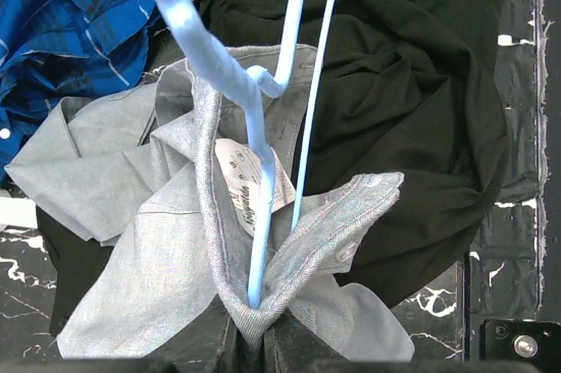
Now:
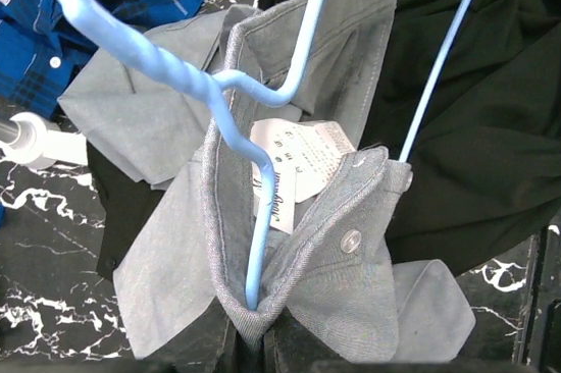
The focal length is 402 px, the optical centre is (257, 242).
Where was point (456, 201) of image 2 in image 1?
[381, 236]
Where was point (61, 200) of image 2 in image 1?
[12, 263]
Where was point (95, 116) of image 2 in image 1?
[42, 181]
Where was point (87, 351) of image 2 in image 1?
out of view
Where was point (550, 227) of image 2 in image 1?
[471, 254]
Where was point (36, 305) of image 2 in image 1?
out of view
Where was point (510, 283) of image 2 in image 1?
[443, 308]
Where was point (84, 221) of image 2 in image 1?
[35, 283]
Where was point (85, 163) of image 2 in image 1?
[35, 226]
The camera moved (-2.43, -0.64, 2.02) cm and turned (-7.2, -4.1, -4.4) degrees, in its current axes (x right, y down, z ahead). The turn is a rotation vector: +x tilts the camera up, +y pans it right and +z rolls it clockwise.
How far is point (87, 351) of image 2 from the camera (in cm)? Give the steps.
Same point in image 1: out of view, so can't triangulate
Depth ~ 44.4 cm
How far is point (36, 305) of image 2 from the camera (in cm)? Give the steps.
Same point in image 1: out of view, so can't triangulate
Depth ~ 45.5 cm
